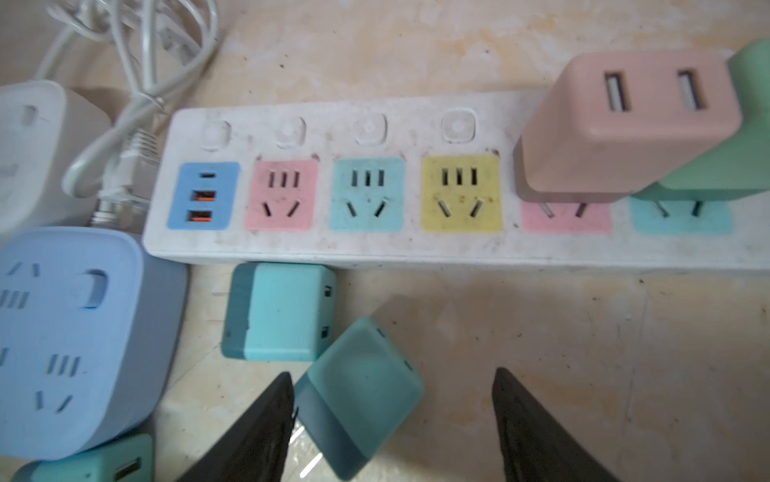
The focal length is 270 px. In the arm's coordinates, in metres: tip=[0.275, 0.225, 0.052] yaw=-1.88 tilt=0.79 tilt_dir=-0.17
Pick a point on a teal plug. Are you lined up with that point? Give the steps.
Teal plug: at (358, 397)
Going straight down, the gripper lands at: (392, 380)
Error right in the image ≈ -0.014 m
Error up in the image ≈ -0.006 m
Image right, in the arm's axes = (cos(yaw), sin(yaw)) = (cos(-1.88), sin(-1.88)) = (-0.304, -0.953)
Image up, in the arm's axes = (-sin(yaw), cos(yaw)) = (0.953, -0.304)
Move = error right × image right + error up × image up = -0.014 × (-0.304, -0.953) + (-0.006) × (0.953, -0.304) = (-0.001, 0.015) m
Target = tip + move = (0.275, 0.225) + (-0.001, 0.015) = (0.274, 0.240) m
Distance to move = √((-0.001)² + 0.015²) = 0.015 m
Lined up (within 0.02 m)? 0.015 < 0.02, so yes
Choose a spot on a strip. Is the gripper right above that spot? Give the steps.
Strip: at (375, 246)
Going straight down, the gripper lands at: (392, 380)
Error right in the image ≈ -0.006 m
Error up in the image ≈ 0.052 m
Image right, in the arm's axes = (cos(yaw), sin(yaw)) = (cos(-1.88), sin(-1.88)) = (-0.304, -0.953)
Image up, in the arm's axes = (-sin(yaw), cos(yaw)) = (0.953, -0.304)
Move = error right × image right + error up × image up = -0.006 × (-0.304, -0.953) + 0.052 × (0.953, -0.304) = (0.051, -0.010) m
Target = tip + move = (0.275, 0.225) + (0.051, -0.010) = (0.326, 0.215) m
Distance to move = √(0.051² + (-0.010)²) = 0.052 m
Lined up (within 0.02 m)? 0.052 ≥ 0.02, so no
